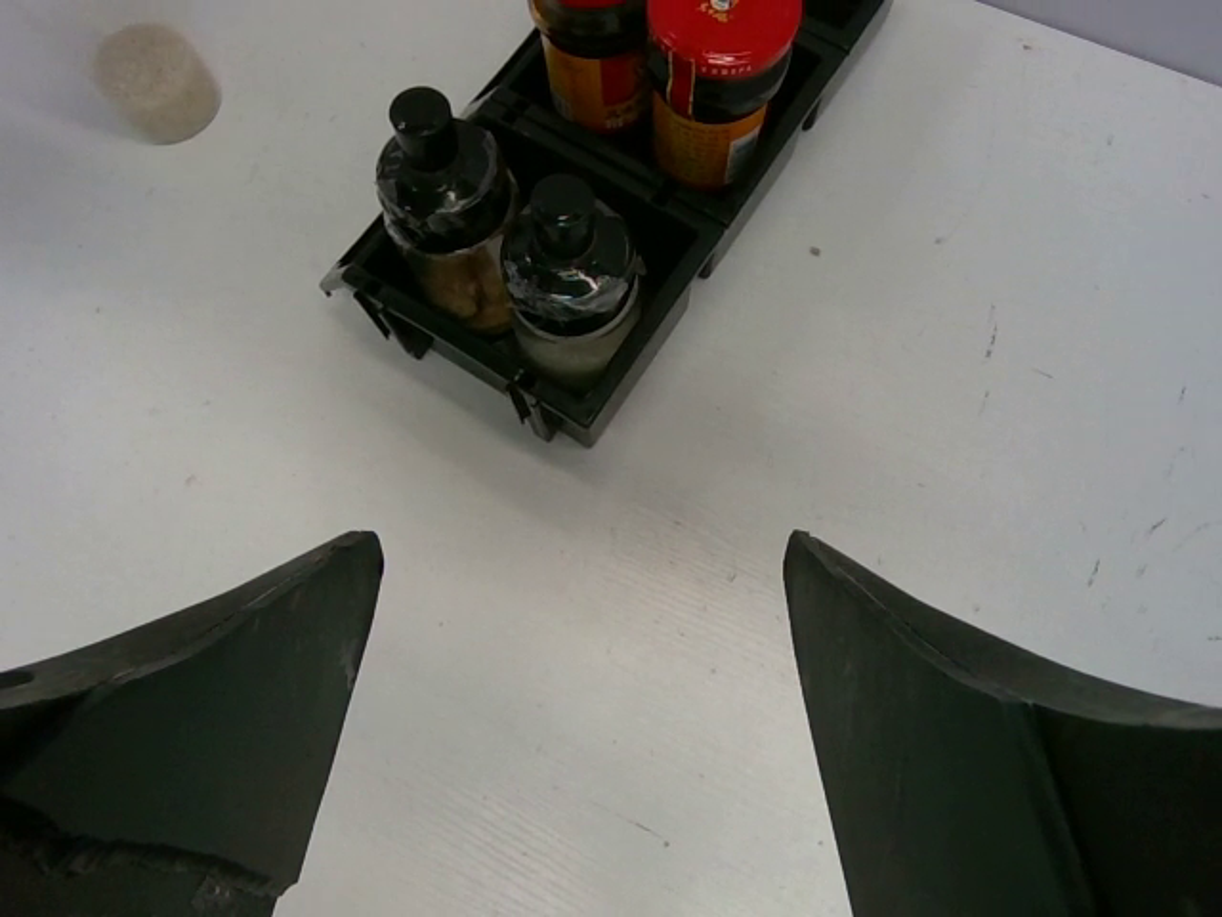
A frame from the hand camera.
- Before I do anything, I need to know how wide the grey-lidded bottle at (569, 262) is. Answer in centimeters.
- 6.7 cm
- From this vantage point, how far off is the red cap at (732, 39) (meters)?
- 0.312 m
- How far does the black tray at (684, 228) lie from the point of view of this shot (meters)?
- 0.359 m
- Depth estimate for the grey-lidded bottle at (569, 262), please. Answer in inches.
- 12.0 in
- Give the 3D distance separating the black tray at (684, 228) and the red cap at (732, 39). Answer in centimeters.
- 8.2 cm
